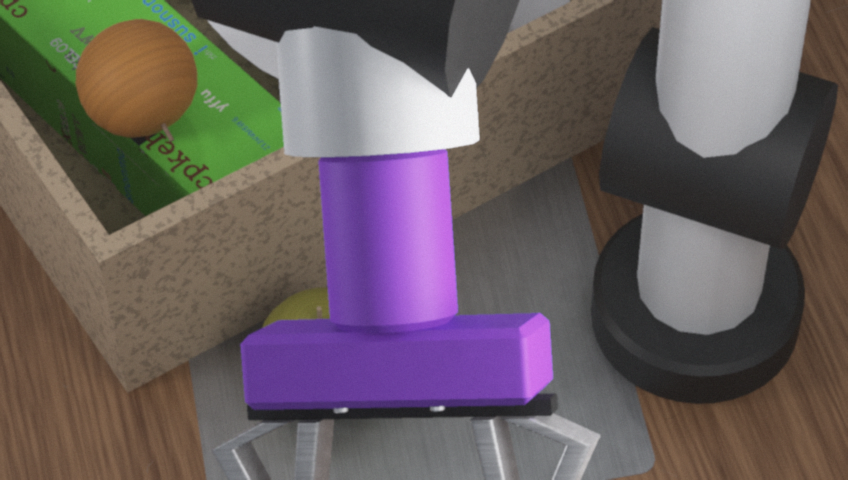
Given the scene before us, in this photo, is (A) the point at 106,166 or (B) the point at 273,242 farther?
(A) the point at 106,166

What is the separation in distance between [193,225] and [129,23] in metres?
0.122

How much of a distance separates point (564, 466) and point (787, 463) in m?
0.471

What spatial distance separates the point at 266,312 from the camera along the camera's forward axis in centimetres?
130.4

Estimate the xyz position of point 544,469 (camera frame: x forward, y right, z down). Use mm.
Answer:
(1250, 63, 119)

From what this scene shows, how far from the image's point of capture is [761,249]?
121.5 centimetres

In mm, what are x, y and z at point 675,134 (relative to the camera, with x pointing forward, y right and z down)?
(1136, 119, -50)

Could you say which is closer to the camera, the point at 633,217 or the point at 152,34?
the point at 152,34

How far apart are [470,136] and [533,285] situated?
52.2cm

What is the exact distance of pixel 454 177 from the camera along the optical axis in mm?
1315

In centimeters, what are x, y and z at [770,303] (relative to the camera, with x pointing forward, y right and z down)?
(126.6, 18.3, 3.3)

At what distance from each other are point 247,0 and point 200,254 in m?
0.453

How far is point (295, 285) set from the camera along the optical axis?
130.1 cm

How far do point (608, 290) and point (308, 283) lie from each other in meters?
0.164

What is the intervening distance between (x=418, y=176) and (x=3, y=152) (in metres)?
0.525

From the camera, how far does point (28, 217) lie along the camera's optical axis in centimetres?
129.8

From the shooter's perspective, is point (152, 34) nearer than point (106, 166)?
Yes

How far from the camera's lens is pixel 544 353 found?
81.6cm

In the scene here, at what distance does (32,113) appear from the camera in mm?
1392

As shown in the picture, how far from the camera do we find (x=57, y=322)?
130.9 cm

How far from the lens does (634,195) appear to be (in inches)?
46.00
